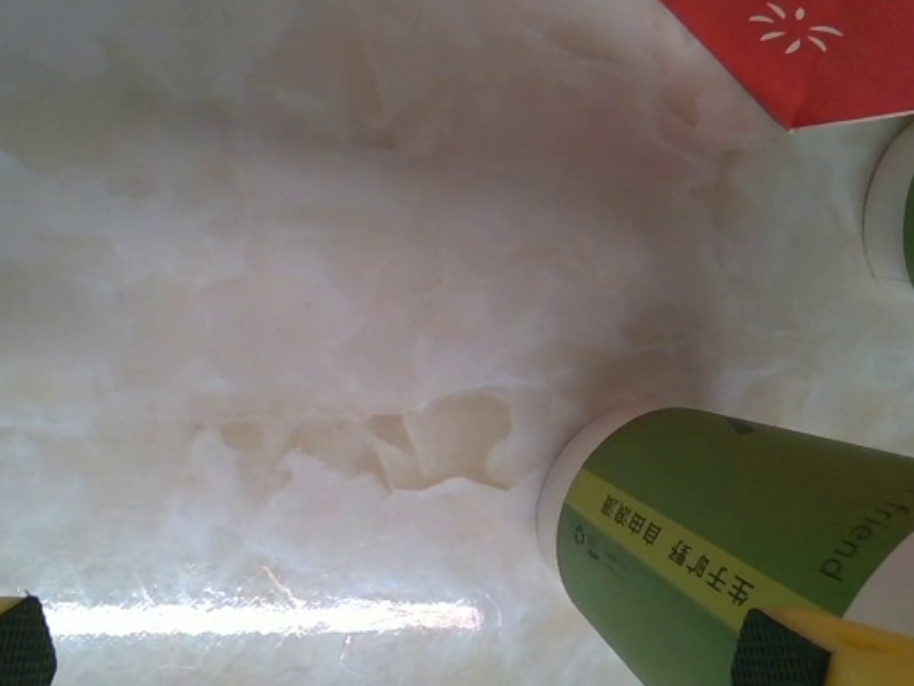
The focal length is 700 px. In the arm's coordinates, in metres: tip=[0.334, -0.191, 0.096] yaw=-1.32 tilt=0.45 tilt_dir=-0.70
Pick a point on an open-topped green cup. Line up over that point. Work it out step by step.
Open-topped green cup: at (720, 555)
Where the gripper would land: (267, 459)
Gap right in the picture ≈ 0.071 m
Gap up in the picture ≈ -0.006 m
Picture right, in the arm's axes = (cos(yaw), sin(yaw)) = (cos(-1.32), sin(-1.32)) = (0.248, -0.969)
Picture up, in the arm's axes = (-sin(yaw), cos(yaw)) = (0.969, 0.248)
Move = gap right * picture right + gap up * picture up = 0.071 * (0.248, -0.969) + (-0.006) * (0.969, 0.248) = (0.012, -0.070) m
Goal = tip + move = (0.334, -0.191) + (0.012, -0.070) = (0.346, -0.261) m
Distance to move = sqrt(0.012^2 + (-0.070)^2) = 0.071 m
Already lined up (within 0.02 m)? 0.071 >= 0.02, so no
